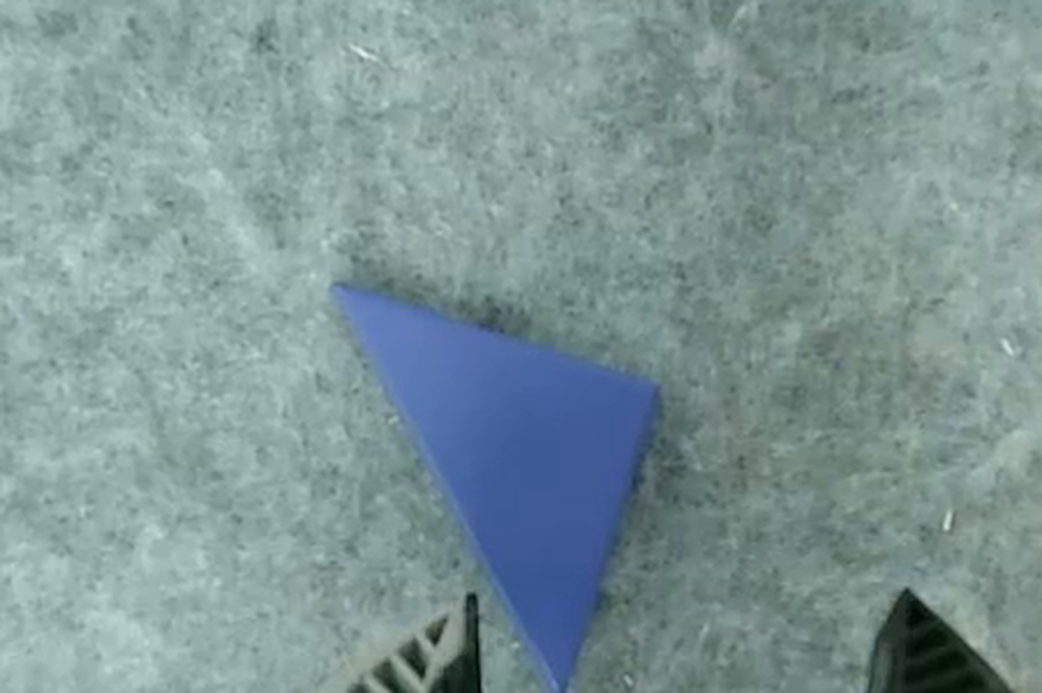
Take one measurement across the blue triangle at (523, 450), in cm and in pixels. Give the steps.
Physical size ~ 3.3 cm
Endpoints: (446, 493), (651, 381)
Size in pixels = sqrt((651 - 446)**2 + (493 - 381)**2) = 234 px
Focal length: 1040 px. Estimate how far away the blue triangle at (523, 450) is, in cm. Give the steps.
Distance = focal length * physical size / size in pixels = 1040 * 3.3 / 234 = 14.7 cm
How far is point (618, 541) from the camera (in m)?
0.158
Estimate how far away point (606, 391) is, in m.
0.147
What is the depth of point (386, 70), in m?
0.153
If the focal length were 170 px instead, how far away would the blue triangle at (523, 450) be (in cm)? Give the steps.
Distance = focal length * physical size / size in pixels = 170 * 3.3 / 234 = 2.4 cm
